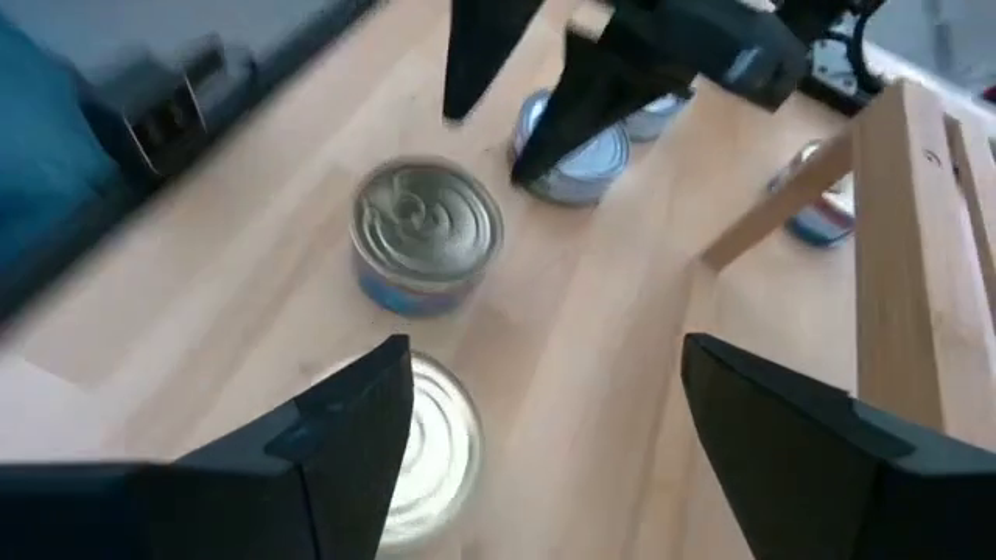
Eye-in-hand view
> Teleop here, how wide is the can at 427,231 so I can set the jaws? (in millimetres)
79 millimetres wide.
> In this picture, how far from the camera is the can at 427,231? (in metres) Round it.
I'd estimate 0.27 metres.
